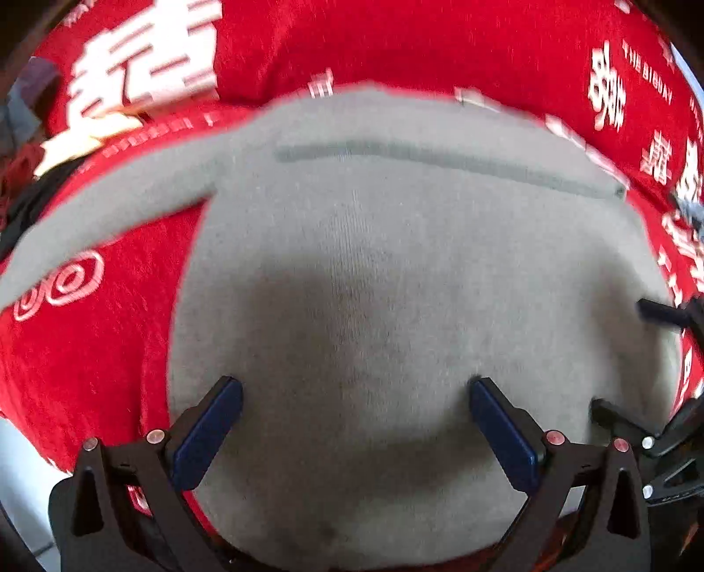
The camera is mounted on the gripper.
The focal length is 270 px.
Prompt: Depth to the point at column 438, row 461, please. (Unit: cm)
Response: Around 9.2 cm.

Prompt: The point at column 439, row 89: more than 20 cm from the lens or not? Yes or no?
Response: yes

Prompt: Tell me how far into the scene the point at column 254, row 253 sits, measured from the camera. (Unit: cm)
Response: Estimated at 13.0 cm.

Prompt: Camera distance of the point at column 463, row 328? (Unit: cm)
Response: Estimated at 11.7 cm.

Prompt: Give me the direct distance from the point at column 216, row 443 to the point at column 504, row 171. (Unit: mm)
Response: It comes to 239 mm.

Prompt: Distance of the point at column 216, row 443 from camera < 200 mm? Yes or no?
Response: yes

